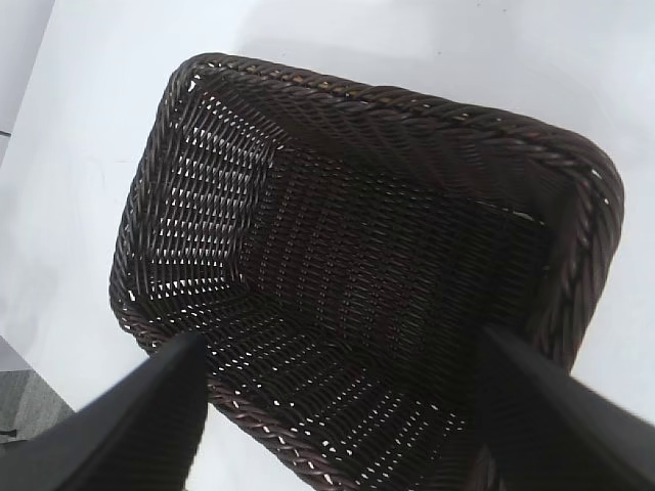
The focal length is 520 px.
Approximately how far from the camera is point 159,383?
92 millimetres

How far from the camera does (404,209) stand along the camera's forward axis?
0.348 m

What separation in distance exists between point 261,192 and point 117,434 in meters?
0.346

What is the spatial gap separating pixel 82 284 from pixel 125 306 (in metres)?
0.259

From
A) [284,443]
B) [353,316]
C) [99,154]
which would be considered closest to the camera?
[284,443]

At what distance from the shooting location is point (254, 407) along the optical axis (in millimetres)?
275

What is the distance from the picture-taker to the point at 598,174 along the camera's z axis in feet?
0.630

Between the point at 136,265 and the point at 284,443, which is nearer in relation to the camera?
the point at 284,443

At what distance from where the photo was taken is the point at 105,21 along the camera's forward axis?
605 millimetres

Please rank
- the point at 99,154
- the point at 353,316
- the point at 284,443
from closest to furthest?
1. the point at 284,443
2. the point at 353,316
3. the point at 99,154

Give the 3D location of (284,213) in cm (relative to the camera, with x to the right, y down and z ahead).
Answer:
(-3.8, -1.9, 39.7)

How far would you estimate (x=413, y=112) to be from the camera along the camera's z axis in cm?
23.5

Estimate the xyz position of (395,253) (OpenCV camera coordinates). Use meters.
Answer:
(0.042, 0.010, 0.345)

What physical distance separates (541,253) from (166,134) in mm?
259

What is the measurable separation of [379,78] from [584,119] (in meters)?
0.143

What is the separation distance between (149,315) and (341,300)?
13.0 centimetres

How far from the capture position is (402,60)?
365 millimetres

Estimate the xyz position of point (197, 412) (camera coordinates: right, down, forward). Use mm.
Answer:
(-29, 38, 112)

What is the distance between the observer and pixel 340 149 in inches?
13.93

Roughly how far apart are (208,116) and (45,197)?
382 mm

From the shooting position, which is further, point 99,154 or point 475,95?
point 99,154

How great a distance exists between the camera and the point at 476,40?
0.337 meters

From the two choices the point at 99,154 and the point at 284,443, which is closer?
the point at 284,443
